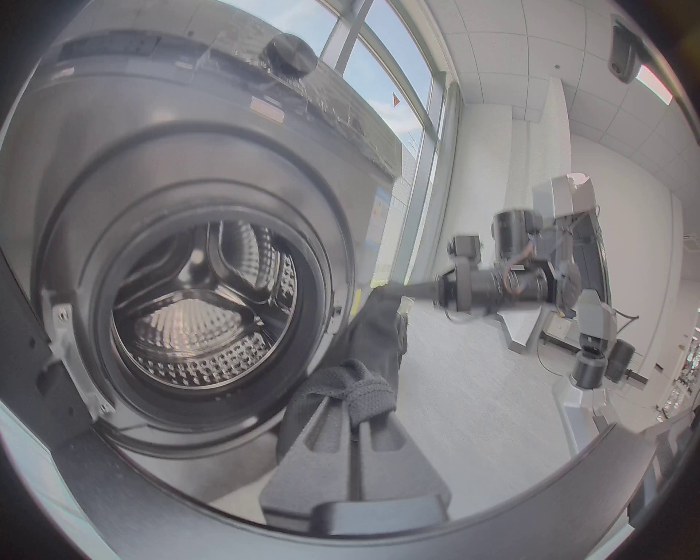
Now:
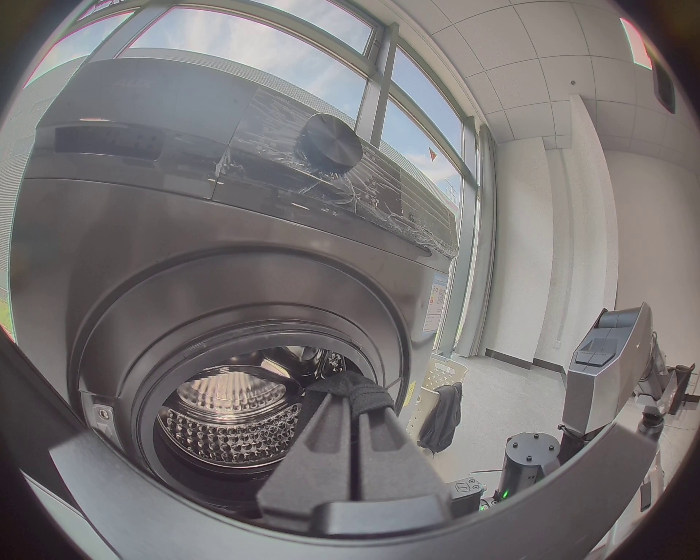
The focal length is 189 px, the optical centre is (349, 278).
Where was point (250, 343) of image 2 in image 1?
[207, 213]
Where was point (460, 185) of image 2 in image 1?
[421, 136]
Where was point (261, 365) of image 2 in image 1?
[217, 291]
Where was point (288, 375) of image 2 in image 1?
[243, 303]
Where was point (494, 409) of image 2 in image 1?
[439, 343]
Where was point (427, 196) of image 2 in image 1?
[377, 118]
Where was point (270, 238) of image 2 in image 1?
[232, 121]
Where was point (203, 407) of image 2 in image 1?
[161, 342]
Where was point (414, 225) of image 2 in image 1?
[359, 135]
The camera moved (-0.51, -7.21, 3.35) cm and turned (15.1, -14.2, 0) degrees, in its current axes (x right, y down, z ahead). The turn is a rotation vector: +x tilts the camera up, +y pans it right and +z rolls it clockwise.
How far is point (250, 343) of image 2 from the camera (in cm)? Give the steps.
Same point in image 1: (207, 213)
Lens distortion: too large to triangulate
Depth by eye ≈ 14.8 cm
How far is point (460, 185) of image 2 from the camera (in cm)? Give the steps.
Same point in image 1: (421, 136)
Lens distortion: too large to triangulate
Depth by eye ≈ 172.4 cm
